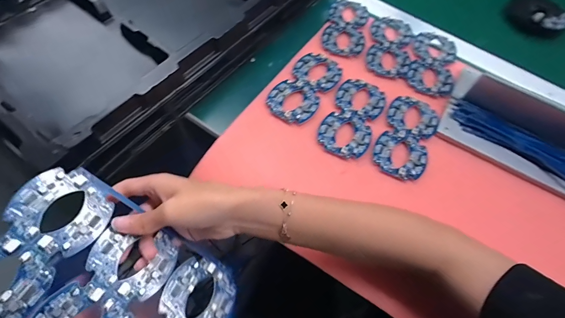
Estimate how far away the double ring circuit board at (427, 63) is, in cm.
47.4
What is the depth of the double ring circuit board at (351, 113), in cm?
41.9
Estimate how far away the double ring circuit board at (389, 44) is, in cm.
48.9
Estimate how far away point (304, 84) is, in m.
0.43
